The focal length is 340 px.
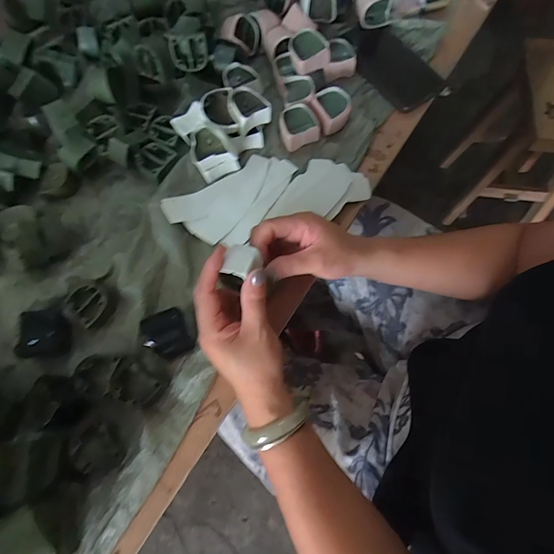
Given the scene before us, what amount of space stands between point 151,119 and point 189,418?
380 mm

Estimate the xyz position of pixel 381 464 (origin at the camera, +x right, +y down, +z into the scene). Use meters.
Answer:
(0.129, 0.231, 0.423)

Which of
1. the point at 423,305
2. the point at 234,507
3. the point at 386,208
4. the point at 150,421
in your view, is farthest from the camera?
the point at 234,507

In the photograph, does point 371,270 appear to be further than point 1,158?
No

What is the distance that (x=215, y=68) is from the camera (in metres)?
0.476

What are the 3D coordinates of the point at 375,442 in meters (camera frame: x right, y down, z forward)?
(0.124, 0.208, 0.431)

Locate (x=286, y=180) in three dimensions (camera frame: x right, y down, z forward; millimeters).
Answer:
(12, -122, 432)

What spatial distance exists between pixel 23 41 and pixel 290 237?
0.468 meters

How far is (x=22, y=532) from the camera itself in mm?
268

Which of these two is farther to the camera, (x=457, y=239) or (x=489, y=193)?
(x=489, y=193)

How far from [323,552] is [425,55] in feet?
1.996

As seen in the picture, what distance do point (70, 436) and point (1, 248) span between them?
0.816ft

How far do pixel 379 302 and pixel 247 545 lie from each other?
79.7cm

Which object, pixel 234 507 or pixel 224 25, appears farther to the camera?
pixel 234 507

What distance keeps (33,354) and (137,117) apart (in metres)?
0.318

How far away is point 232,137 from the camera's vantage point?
428 mm

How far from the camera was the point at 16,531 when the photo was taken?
10.50 inches

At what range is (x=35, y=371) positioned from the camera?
376mm

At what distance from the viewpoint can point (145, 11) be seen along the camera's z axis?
0.544m

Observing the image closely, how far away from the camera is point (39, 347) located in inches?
14.20

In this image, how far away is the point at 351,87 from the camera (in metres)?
0.499

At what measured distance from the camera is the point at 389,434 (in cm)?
42.9

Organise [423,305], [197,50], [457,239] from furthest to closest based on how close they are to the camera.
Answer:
[423,305] > [197,50] > [457,239]
